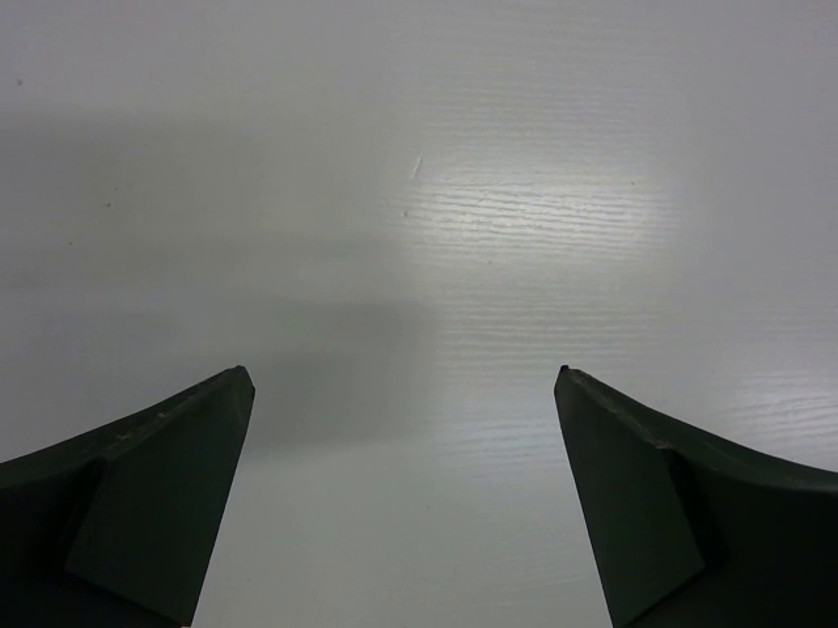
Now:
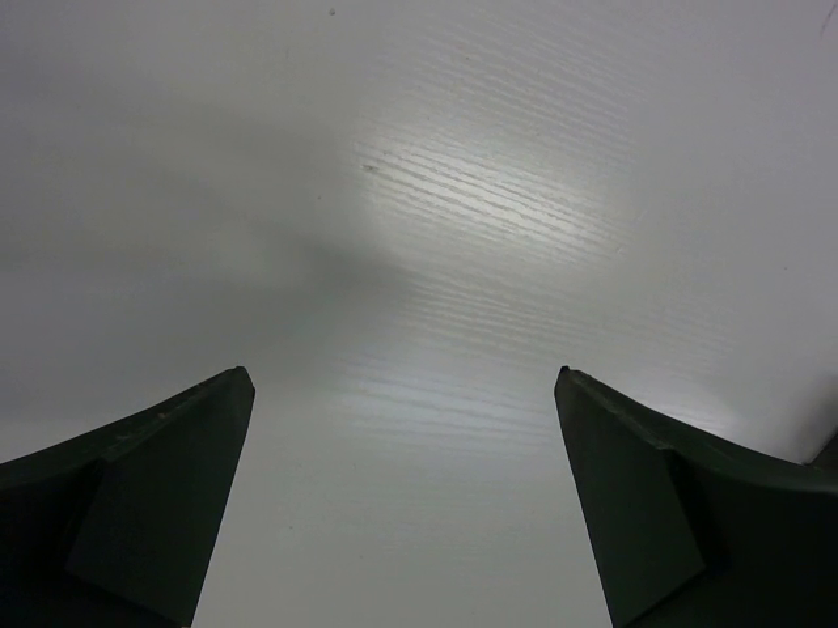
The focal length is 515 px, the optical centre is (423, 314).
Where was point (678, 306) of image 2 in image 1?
[505, 254]
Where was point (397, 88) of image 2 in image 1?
[98, 127]
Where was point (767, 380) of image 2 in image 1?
[670, 310]
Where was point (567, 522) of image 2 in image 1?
[475, 514]
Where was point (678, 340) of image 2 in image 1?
[523, 290]
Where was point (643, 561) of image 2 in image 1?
on the gripper
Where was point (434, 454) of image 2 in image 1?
[280, 463]
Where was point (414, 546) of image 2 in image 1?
[299, 562]
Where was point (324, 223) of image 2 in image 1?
[77, 264]
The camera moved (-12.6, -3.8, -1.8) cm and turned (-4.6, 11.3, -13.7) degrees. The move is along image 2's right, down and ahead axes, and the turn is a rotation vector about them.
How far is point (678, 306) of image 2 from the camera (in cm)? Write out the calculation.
In image 1: (505, 254)
Lens distortion: small
Corrected for the turn = (505, 254) rotated by (4.6, -11.3, 13.7) degrees = (421, 222)
Parallax in x = 421 - 678 = -257 px
Pixels from centre = 421 - 423 = -2 px
Depth = (focal length * move right - pixels from centre * move ahead) / parallax = (515 * (-12.6) - (-2) * (-1.8)) / (-257) = (-6489 - 3.6) / (-257) = -6492.6 / (-257) = 25.3 cm
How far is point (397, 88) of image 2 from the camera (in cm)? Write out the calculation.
In image 1: (98, 127)
Lens distortion: small
Corrected for the turn = (98, 127) rotated by (4.6, -11.3, 13.7) degrees = (-10, -57)
Parallax in x = -10 - 397 = -407 px
Pixels from centre = -10 - 423 = -433 px
Depth = (focal length * move right - pixels from centre * move ahead) / parallax = (515 * (-12.6) - (-433) * (-1.8)) / (-407) = (-6489 - 779.4) / (-407) = -7268.4 / (-407) = 17.9 cm
